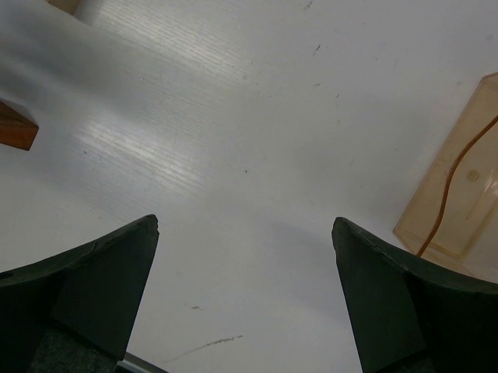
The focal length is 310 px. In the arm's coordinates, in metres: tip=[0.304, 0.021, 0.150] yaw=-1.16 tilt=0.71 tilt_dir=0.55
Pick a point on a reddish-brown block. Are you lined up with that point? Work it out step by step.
Reddish-brown block: at (14, 124)
Going straight down, the gripper lands at: (269, 179)
Offset right in the image: about -0.246 m
Offset up in the image: about 0.053 m
Image right, in the arm's axes = (cos(yaw), sin(yaw)) = (cos(-1.16), sin(-1.16)) = (0.399, -0.917)
Image up, in the arm's axes = (-sin(yaw), cos(yaw)) = (0.917, 0.399)
Move = offset right * image right + offset up * image up = -0.246 * (0.399, -0.917) + 0.053 * (0.917, 0.399) = (-0.050, 0.247) m
New position = tip + move = (0.304, 0.021) + (-0.050, 0.247) = (0.254, 0.268) m
Distance to move = sqrt((-0.050)^2 + 0.247^2) = 0.252 m
Lined up (within 0.02 m)? 0.252 >= 0.02, so no
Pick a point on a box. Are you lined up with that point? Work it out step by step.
Box: at (455, 195)
Going straight down, the gripper lands at: (269, 179)
Offset right in the image: about 0.166 m
Offset up in the image: about -0.012 m
Image right, in the arm's axes = (cos(yaw), sin(yaw)) = (cos(-1.16), sin(-1.16)) = (0.399, -0.917)
Image up, in the arm's axes = (-sin(yaw), cos(yaw)) = (0.917, 0.399)
Move = offset right * image right + offset up * image up = 0.166 * (0.399, -0.917) + (-0.012) * (0.917, 0.399) = (0.055, -0.157) m
New position = tip + move = (0.304, 0.021) + (0.055, -0.157) = (0.359, -0.136) m
Distance to move = sqrt(0.055^2 + (-0.157)^2) = 0.166 m
Lined up (within 0.02 m)? 0.166 >= 0.02, so no
